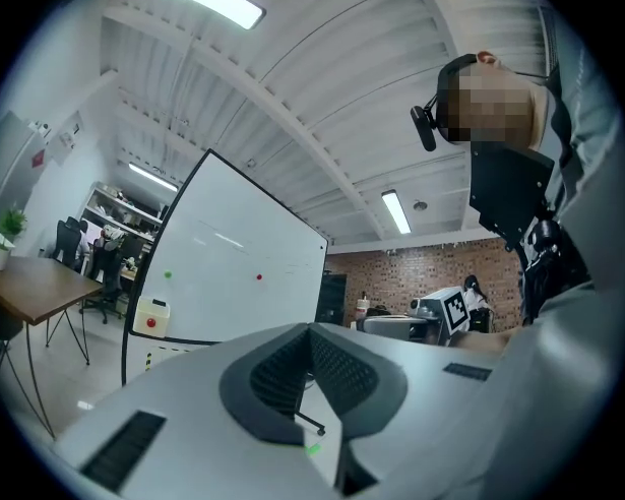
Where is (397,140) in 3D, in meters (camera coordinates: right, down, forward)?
(1.273, -1.601, 1.773)

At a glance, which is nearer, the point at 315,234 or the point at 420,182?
the point at 315,234

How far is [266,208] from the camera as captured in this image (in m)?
1.129

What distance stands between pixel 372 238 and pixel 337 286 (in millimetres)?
1964

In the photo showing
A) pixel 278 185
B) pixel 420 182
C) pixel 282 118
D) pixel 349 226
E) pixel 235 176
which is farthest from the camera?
pixel 349 226

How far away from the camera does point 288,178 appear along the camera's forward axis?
3.007 m

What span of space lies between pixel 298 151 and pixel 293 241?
1895mm

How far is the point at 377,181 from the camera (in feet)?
8.657

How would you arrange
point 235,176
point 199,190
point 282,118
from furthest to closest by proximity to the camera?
point 282,118 → point 235,176 → point 199,190

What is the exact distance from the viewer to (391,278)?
12.323ft

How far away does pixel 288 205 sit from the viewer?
4.027 m

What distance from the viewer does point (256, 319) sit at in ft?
3.263

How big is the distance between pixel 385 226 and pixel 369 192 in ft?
4.995

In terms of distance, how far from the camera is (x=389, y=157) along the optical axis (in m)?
2.075

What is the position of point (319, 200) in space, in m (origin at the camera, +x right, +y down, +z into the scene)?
(0.175, -1.202, 3.590)

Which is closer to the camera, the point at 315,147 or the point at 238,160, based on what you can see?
the point at 315,147

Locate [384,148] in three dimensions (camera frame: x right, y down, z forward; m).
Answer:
(1.128, -1.557, 1.960)

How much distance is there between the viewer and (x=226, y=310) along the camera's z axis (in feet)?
2.708

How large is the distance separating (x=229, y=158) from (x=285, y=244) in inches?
106.54

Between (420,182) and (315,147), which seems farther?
(420,182)

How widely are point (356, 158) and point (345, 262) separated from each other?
10.676ft

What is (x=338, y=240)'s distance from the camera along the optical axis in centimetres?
538.3

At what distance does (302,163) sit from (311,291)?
2278 mm
